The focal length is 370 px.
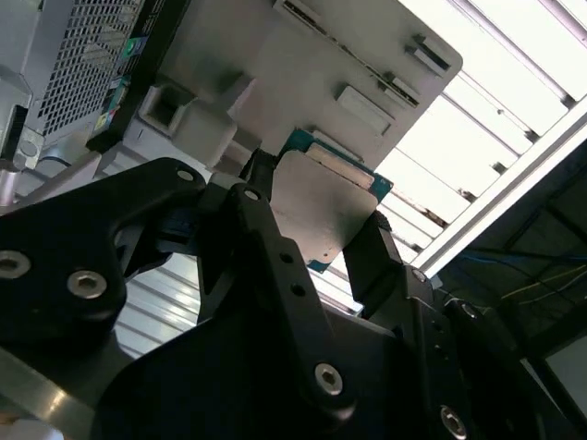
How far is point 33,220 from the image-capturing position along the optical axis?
2.73 inches

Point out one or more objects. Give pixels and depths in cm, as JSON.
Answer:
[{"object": "cpu", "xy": [323, 205], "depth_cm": 14.7}]

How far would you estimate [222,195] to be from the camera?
0.114 meters

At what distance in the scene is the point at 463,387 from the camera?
0.257ft

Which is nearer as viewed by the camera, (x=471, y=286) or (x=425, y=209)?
(x=425, y=209)

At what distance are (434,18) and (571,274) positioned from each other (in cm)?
147.3

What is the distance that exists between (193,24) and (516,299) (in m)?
1.584

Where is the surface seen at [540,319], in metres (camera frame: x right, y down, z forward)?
(1.032, 0.415, 1.519)

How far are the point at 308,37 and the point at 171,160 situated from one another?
9.43 inches

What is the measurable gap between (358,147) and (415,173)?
2.70 inches

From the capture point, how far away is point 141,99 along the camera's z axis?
325 mm

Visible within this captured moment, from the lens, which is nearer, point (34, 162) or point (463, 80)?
point (34, 162)

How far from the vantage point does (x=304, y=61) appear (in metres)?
0.312

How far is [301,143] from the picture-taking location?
13.8cm

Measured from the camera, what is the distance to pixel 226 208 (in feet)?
0.354

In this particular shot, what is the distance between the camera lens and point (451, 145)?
35.3 cm

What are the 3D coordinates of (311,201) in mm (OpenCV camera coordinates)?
(7, -7, 146)

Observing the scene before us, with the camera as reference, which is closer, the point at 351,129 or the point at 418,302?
the point at 418,302
